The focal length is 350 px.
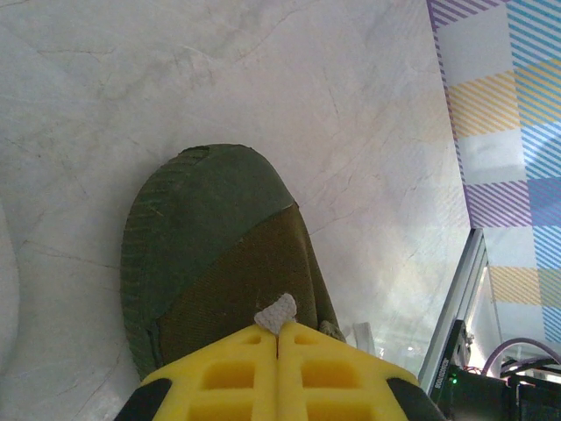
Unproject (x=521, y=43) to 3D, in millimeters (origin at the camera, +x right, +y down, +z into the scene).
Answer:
(336, -230, 467)

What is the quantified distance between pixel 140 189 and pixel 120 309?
0.165ft

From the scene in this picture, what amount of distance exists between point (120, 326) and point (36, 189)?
0.201 ft

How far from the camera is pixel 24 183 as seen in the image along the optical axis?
11.7 cm

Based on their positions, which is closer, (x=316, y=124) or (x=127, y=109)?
(x=127, y=109)

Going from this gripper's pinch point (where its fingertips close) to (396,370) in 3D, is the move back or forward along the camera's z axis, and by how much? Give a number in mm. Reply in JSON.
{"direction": "back", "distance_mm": 27}

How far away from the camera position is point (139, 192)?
0.436 feet

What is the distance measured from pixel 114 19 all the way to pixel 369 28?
0.814 ft

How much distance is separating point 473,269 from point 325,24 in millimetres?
483

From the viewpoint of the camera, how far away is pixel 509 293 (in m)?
0.656

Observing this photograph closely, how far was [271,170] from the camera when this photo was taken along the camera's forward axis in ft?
0.511

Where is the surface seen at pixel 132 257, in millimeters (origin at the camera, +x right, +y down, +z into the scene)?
(-50, 16, 120)

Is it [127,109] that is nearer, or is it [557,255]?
[127,109]

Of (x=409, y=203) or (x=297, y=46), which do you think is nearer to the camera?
(x=297, y=46)

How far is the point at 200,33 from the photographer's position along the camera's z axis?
17.4 cm

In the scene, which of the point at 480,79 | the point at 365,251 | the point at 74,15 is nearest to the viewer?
the point at 74,15

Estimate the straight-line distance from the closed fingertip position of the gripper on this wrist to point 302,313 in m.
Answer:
0.057

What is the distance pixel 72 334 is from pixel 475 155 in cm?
61.8

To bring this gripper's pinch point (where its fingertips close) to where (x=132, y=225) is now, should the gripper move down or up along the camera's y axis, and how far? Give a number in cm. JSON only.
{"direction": "up", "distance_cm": 3.0}

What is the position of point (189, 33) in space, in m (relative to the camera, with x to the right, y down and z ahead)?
(-0.042, -0.088, 0.169)

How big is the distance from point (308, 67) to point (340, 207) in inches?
4.14

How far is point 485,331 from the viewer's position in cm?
60.3

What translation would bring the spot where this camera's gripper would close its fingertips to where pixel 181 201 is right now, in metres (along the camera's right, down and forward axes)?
(-0.034, -0.039, 0.028)

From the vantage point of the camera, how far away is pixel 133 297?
118 mm

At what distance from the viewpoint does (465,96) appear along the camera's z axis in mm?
534

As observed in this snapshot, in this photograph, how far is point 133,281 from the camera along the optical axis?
0.118 meters

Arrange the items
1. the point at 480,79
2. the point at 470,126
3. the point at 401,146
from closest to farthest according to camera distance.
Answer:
the point at 401,146 < the point at 480,79 < the point at 470,126
